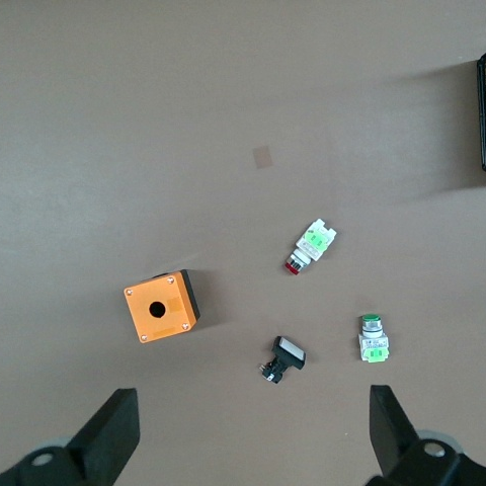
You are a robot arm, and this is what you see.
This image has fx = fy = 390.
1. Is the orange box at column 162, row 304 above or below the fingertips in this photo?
above
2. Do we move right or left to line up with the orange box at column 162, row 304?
left
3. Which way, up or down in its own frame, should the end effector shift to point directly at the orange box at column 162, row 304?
down
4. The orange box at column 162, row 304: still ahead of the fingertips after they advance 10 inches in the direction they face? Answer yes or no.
yes
